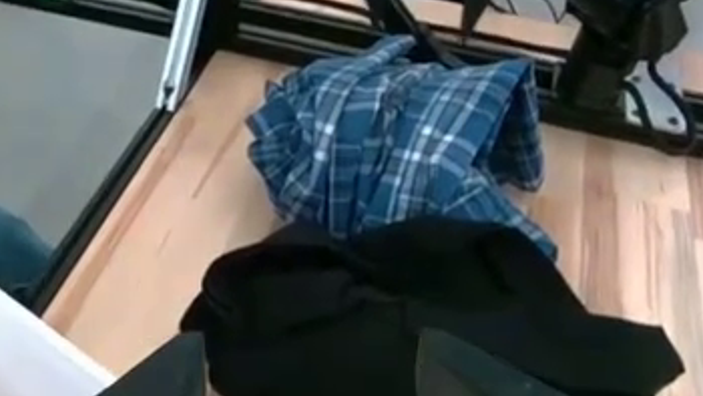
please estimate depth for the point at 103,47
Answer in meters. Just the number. 2.129
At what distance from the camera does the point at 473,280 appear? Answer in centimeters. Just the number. 42.2
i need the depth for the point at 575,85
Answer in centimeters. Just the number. 64.4
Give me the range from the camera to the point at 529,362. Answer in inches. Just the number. 14.8
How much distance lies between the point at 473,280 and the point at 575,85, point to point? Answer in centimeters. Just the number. 29.7
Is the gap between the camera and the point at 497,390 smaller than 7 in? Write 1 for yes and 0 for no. 1
